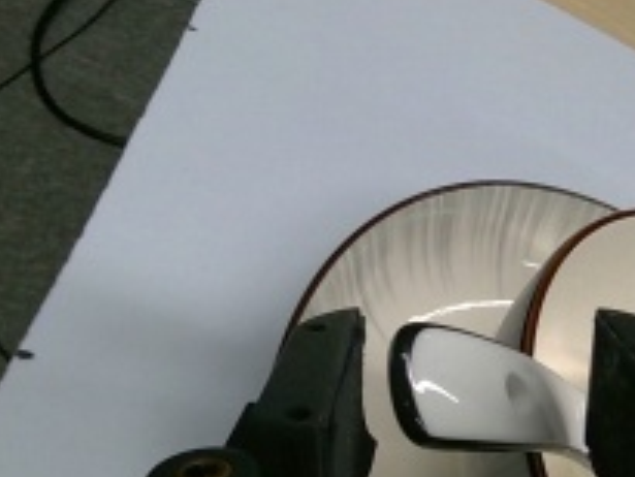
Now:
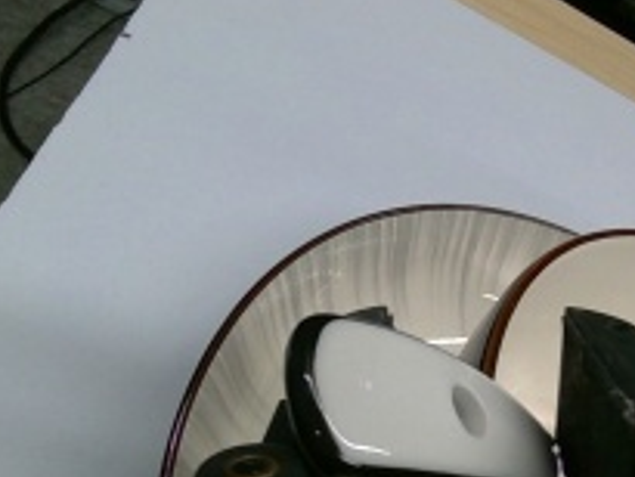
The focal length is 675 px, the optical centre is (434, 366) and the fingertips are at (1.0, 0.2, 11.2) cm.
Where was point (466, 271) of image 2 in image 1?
[503, 239]
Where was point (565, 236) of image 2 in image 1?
[595, 209]
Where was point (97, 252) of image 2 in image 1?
[185, 234]
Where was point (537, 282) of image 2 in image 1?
[569, 259]
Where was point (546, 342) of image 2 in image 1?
[579, 314]
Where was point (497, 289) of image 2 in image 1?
[530, 255]
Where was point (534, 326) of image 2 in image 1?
[568, 299]
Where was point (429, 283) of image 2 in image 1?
[470, 252]
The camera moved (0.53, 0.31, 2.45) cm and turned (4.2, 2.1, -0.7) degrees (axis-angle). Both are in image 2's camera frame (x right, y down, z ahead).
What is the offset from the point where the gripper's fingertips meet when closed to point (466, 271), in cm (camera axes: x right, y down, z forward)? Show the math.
Same point in image 1: (503, 239)
Lens distortion: small
Without the rotation = (503, 239) rotated by (-4.2, -2.1, 0.7) degrees = (479, 291)
Parallax in y = 291 - 271 = 20 px
Pixels from centre = 291 - 366 = -75 px
Depth = (focal length * move down - pixels from centre * move ahead) / parallax = (675 * 0.31 - (-75) * 2.45) / 20 = (209.25 - (-183.75)) / 20 = 393 / 20 = 19.6 cm
Right of the camera = (x - centre x) * depth / focal length = (466 - 434) * 19.6 / 675 = 0.9 cm
Down from the camera = (y - centre y) * depth / focal length = (271 - 366) * 19.6 / 675 = -2.8 cm
From the fingertips = (right, down, depth) - fingertips = (0.9, -2.8, 19.6) - (1.0, 0.2, 11.2) = (-0.1, -3.0, 8.4) cm
Would the fingertips close on that exact spot? no
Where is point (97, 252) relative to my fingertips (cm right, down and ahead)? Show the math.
Same point in image 1: (185, 234)
Lens distortion: small
Without the rotation = (185, 234) rotated by (-4.2, -2.1, 0.7) degrees = (161, 280)
Parallax in x = 161 - 97 = 64 px
Pixels from centre = 161 - 434 = -273 px
Depth = (focal length * move right - pixels from centre * move ahead) / parallax = (675 * 0.53 - (-273) * 2.45) / 64 = (357.75 - (-668.85)) / 64 = 1026.6 / 64 = 16.0 cm
Right of the camera = (x - centre x) * depth / focal length = (97 - 434) * 16.0 / 675 = -8.0 cm
Down from the camera = (y - centre y) * depth / focal length = (252 - 366) * 16.0 / 675 = -2.7 cm
From the fingertips = (right, down, depth) - fingertips = (-8.0, -2.7, 16.0) - (1.0, 0.2, 11.2) = (-9.0, -2.9, 4.8) cm
Would the fingertips close on that exact spot? no
